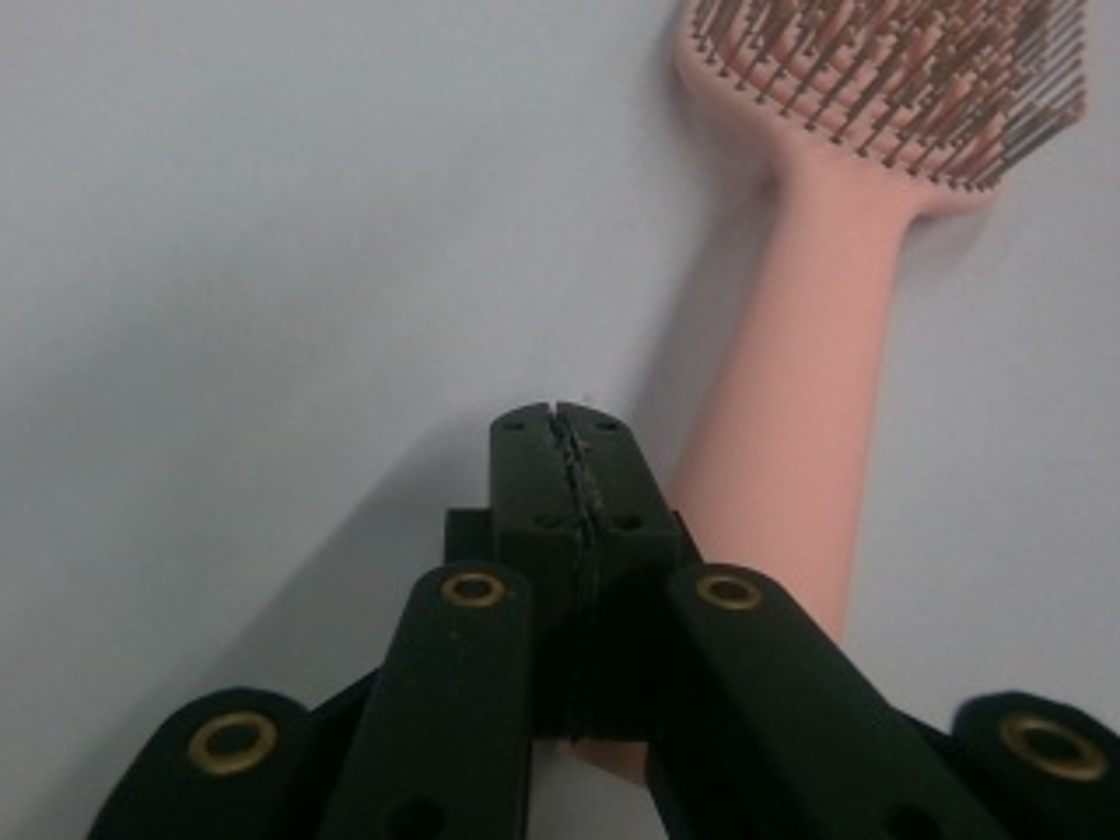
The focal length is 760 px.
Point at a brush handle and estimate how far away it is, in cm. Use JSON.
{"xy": [768, 481], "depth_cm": 9.6}
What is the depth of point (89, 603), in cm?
10.8
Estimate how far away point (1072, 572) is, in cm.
13.2
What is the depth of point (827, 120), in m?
0.130
